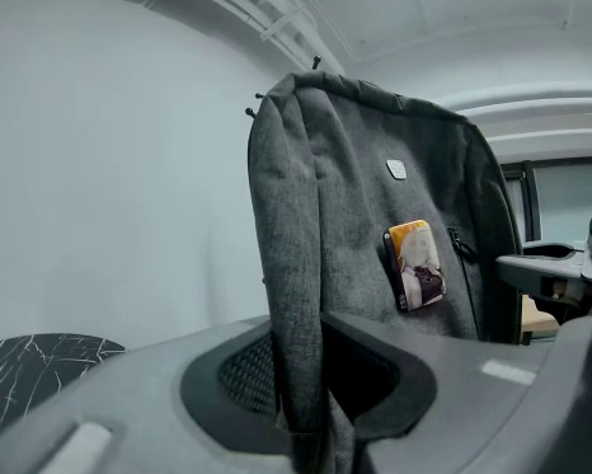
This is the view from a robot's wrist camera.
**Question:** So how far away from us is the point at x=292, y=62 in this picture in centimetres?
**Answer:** 134.2

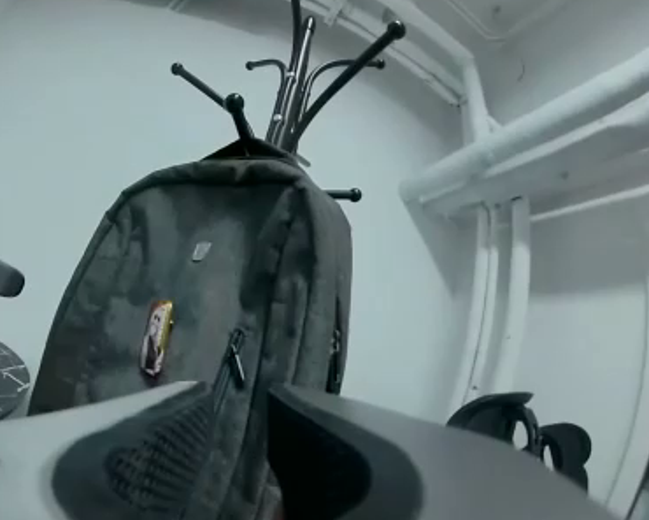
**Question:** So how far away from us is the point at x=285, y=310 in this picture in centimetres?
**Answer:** 18.5

